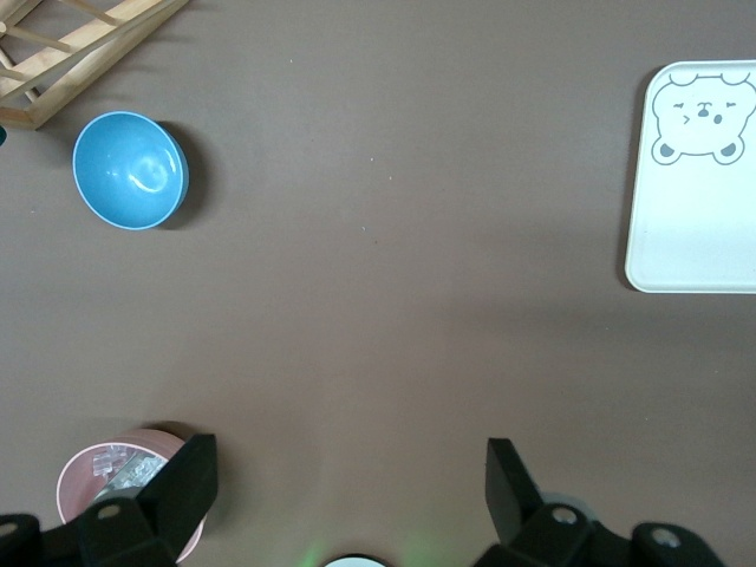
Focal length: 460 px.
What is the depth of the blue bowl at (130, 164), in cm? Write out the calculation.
Physical size ≈ 13.1 cm
Edges: (91, 207), (166, 132)
Size in pixels = √((166 - 91)² + (207 - 132)²) = 106 px
Depth = focal length × physical size / size in pixels = 460 × 13.1 / 106 = 56.8 cm
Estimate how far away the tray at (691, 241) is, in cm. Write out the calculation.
Physical size ≈ 27.1 cm
Edges: (691, 62), (691, 292)
Size in pixels = 292 - 62 = 230 px
Depth = focal length × physical size / size in pixels = 460 × 27.1 / 230 = 54.2 cm
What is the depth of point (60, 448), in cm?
68.5
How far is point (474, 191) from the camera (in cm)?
56.5
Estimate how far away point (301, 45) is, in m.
0.539
